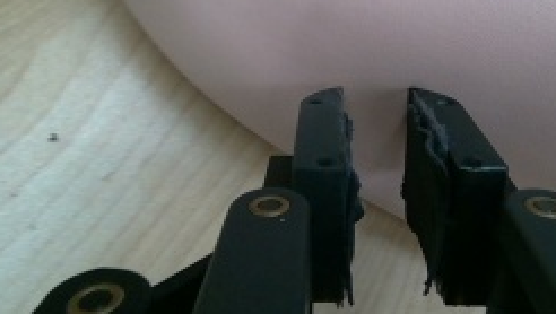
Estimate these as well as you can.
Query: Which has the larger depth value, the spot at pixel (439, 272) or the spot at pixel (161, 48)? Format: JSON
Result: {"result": "spot at pixel (161, 48)"}
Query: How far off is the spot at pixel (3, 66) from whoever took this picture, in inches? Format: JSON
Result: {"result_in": 5.0}
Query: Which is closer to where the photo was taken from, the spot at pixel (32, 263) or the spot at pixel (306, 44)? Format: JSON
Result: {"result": "spot at pixel (306, 44)"}
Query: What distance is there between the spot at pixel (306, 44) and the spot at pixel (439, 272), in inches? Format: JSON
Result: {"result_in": 2.0}
